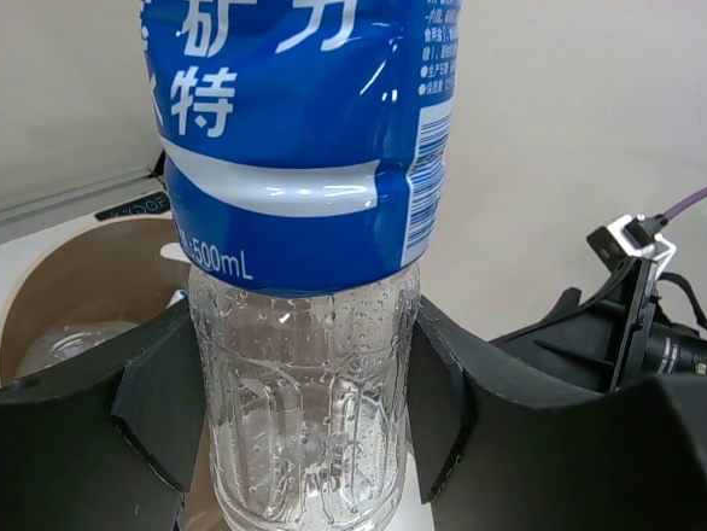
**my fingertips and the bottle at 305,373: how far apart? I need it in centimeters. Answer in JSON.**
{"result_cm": 4.6}

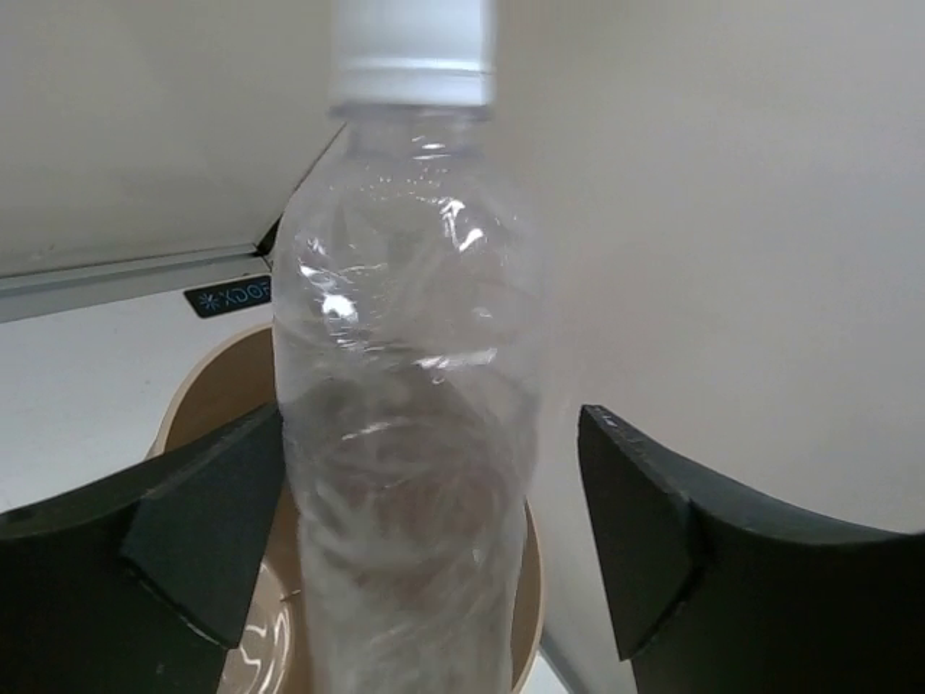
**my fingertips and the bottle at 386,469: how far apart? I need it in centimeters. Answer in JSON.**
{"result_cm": 1.9}

